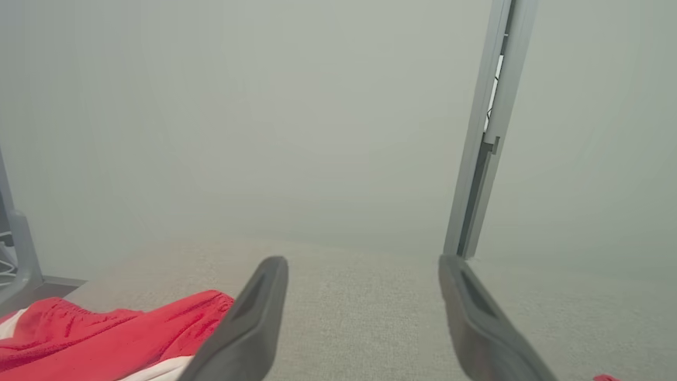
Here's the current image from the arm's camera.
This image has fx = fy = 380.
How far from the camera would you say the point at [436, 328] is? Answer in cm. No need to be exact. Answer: 32 cm
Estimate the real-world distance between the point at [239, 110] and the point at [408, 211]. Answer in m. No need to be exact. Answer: 0.37 m
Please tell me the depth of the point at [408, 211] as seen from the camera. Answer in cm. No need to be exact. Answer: 76 cm
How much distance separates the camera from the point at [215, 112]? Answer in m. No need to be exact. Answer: 0.75 m
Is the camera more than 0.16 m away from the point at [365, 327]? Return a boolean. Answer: true
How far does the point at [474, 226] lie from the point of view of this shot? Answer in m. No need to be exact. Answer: 0.76 m
